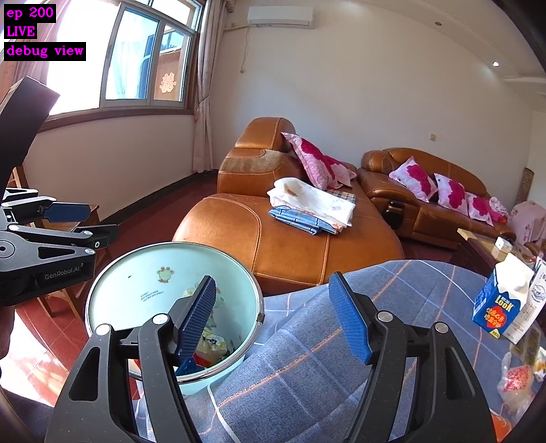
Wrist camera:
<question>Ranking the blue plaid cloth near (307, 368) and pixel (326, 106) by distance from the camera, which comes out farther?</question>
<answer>pixel (326, 106)</answer>
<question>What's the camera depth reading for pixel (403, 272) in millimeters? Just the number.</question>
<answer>268</answer>
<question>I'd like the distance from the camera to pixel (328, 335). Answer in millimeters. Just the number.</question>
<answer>173</answer>
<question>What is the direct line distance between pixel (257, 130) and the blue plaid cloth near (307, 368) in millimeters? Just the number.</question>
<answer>1462</answer>
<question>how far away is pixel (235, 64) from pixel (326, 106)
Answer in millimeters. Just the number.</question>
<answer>1262</answer>
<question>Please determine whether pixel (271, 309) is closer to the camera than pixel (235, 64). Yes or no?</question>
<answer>Yes</answer>
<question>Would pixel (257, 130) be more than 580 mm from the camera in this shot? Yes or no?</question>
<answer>Yes</answer>
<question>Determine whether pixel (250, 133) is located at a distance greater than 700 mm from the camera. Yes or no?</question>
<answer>Yes</answer>
